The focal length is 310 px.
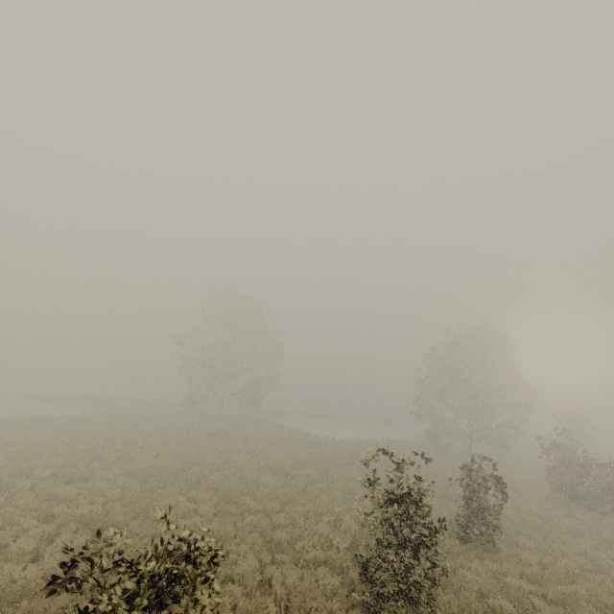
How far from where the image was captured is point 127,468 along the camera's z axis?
15.6m

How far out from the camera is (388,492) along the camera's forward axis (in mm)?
7863

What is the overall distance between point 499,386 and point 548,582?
22277 mm

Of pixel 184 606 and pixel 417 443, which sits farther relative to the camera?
pixel 417 443

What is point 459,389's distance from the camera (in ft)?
99.5

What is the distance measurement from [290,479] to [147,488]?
7.34 meters

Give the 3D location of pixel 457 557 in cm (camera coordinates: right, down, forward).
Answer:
(536, 896, 1096)

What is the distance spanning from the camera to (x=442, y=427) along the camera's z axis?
34562mm

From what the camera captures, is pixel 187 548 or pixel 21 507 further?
pixel 21 507

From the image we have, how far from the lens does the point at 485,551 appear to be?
12469 mm

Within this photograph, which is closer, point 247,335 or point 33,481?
point 33,481

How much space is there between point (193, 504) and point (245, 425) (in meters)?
23.7

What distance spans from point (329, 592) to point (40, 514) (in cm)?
979

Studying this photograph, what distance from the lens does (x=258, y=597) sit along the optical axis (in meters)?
7.54

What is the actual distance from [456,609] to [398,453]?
23.0 metres

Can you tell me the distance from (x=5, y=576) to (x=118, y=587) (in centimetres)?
639

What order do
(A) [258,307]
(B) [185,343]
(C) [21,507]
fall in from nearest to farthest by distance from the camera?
(C) [21,507] → (B) [185,343] → (A) [258,307]

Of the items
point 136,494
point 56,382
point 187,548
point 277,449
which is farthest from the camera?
point 56,382
